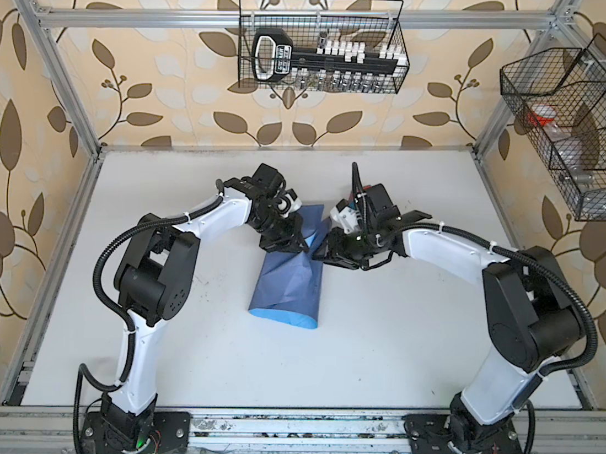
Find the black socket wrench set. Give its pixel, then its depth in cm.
(334, 65), 84.7 cm
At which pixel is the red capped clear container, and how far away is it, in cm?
(541, 114), 82.1 cm
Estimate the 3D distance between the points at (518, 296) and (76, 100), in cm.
110.3
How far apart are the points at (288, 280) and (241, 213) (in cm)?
24.5
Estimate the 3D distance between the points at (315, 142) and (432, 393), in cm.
72.6
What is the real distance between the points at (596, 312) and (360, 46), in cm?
73.3
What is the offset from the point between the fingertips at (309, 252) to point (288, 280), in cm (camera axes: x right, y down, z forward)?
-5.0, 5.0, -5.6
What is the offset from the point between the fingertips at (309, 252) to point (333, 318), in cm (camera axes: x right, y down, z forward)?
5.3, 14.3, -1.8
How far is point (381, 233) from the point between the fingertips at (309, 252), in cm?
24.8
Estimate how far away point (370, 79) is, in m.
0.881
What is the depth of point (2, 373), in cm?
85.7
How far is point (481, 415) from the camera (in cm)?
62.5
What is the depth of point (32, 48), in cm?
96.9
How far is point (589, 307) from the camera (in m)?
0.859
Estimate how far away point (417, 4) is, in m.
0.919
